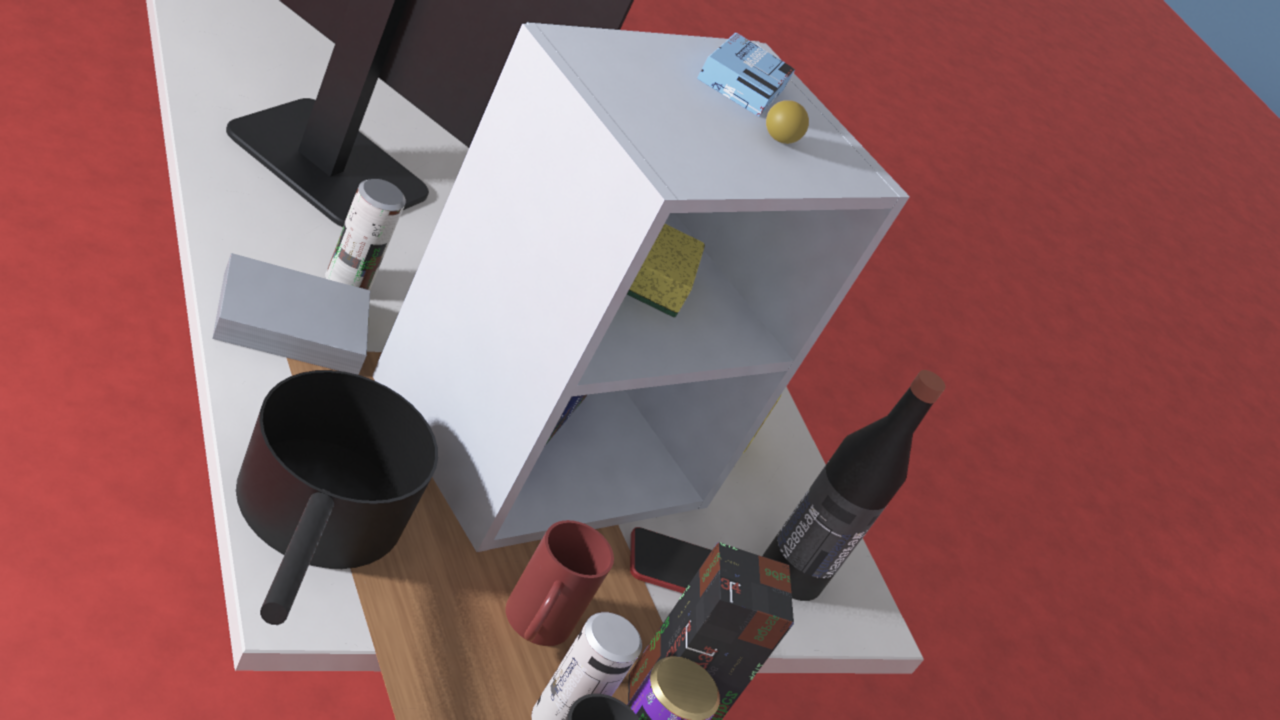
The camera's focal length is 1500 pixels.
Prompt: Depth to the bottle at 851,492, please. I need it in meters.
Response: Somewhere near 1.53 meters.

Prompt: Is pixel 1001,191 or is the sponge at 668,271 the farther one from the camera?
Response: Pixel 1001,191 is further away.

Prompt: Which lies at the greater depth: pixel 903,417 or the can at 591,665?
Response: I'd go with pixel 903,417.

